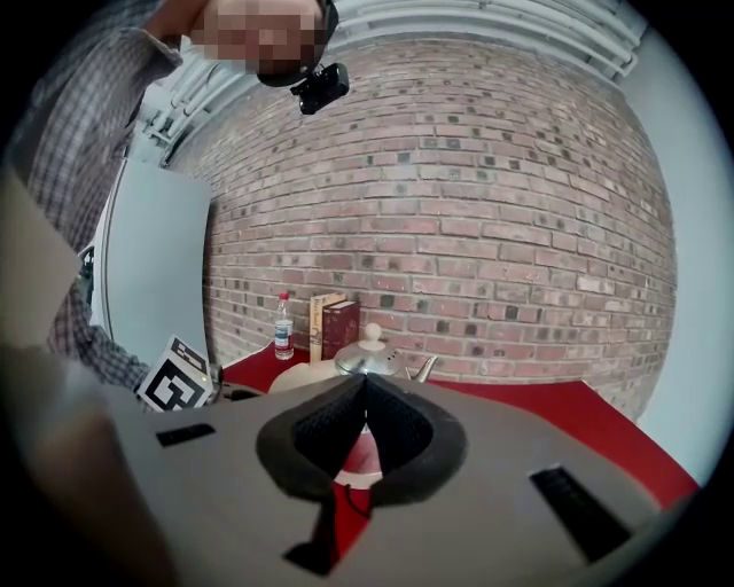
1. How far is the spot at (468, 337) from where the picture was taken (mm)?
I'd estimate 460 millimetres.
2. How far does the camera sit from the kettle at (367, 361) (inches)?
Its depth is about 8 inches.
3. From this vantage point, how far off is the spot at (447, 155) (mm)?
Its depth is about 437 millimetres.
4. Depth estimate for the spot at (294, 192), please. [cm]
It's about 60 centimetres away.
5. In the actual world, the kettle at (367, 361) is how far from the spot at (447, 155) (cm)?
The distance is about 62 centimetres.
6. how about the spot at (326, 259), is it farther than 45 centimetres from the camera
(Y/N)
Y
